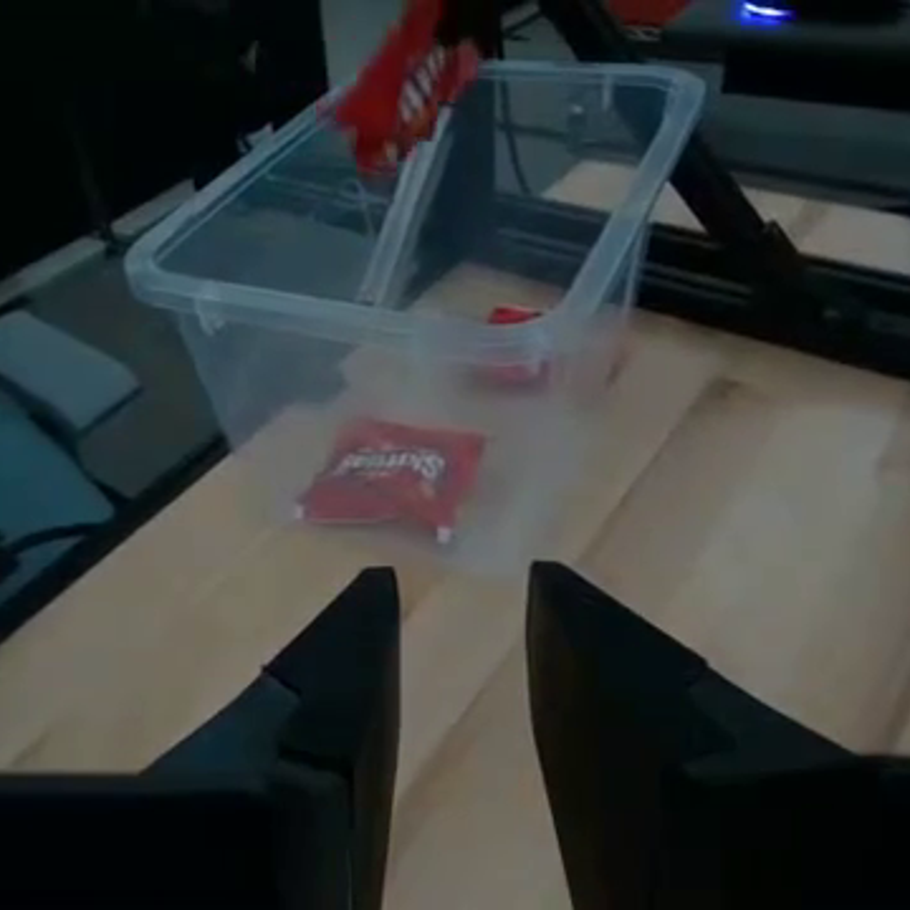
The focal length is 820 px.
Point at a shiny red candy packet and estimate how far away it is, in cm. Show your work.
Position in the image: (398, 471)
Opposite edges: (323, 467), (471, 489)
Size in pixels = √((471 − 323)² + (489 − 467)²) = 150 px
Real size ≈ 6.8 cm
Depth = focal length × real size / size in pixels = 820 × 6.8 / 150 = 37.2 cm
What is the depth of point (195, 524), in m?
0.429
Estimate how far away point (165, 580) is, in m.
0.403
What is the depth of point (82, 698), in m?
0.358
